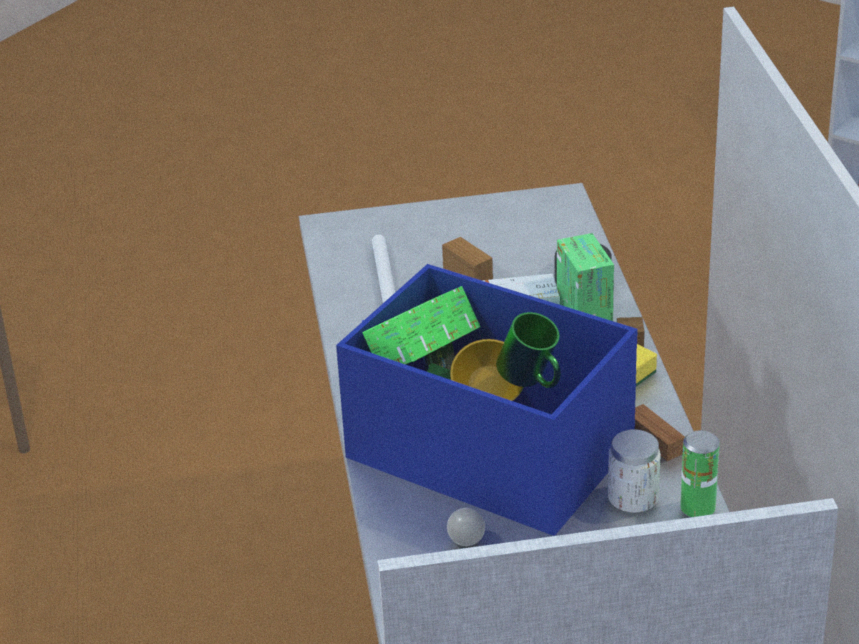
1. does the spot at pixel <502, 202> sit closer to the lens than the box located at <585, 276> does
Nope.
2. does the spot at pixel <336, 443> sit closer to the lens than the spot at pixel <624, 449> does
Nope.
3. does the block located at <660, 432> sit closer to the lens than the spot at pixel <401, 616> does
Nope.
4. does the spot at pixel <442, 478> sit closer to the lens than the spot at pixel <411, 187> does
Yep.
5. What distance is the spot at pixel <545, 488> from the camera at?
Approx. 9.0ft.
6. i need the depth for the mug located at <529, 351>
Approx. 9.1ft.
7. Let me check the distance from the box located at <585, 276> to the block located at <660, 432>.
Approx. 1.0ft.
